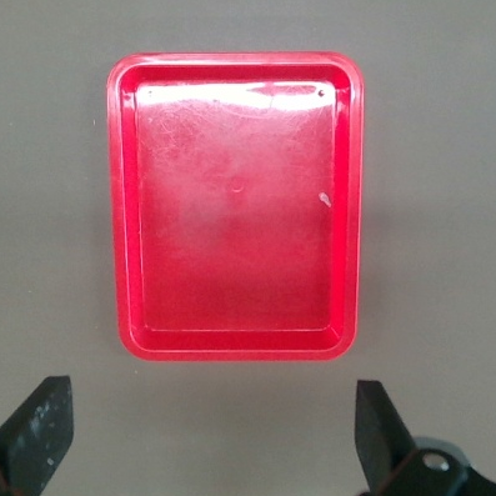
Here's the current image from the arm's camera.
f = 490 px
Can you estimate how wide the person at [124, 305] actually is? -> I can't tell, because I don't see any person.
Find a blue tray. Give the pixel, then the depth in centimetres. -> I can't tell, because I don't see any blue tray.
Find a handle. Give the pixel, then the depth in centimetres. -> I can't answer that: there isn't a handle in the photo.
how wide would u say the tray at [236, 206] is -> Approx. 26.8 cm
